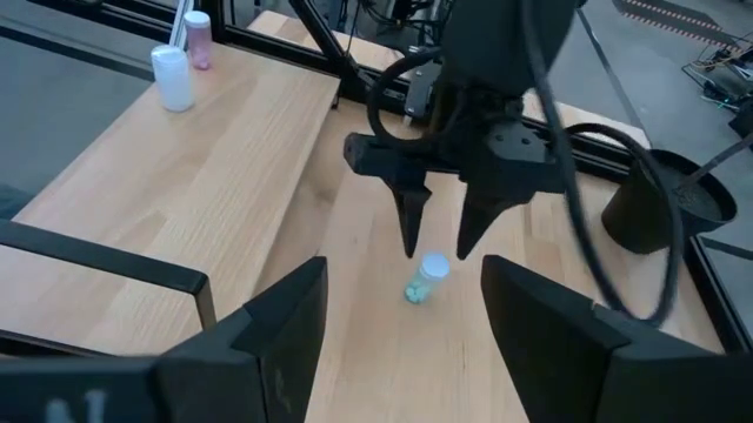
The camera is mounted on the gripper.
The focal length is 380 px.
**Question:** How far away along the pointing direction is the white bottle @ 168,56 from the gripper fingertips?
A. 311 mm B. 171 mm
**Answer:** A

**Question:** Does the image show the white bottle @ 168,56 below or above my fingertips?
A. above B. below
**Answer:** A

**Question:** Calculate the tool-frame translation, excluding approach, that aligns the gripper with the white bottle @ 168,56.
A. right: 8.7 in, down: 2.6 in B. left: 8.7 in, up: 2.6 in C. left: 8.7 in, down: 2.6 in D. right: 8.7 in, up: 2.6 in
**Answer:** B

